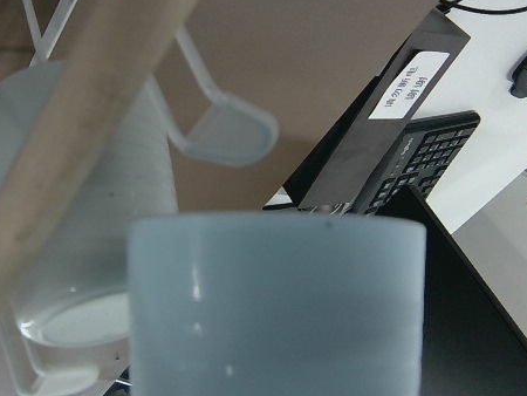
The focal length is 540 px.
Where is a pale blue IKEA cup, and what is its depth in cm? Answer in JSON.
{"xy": [278, 322], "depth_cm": 9.5}
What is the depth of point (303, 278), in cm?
9.6
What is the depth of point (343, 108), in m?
0.427
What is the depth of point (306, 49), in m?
0.363
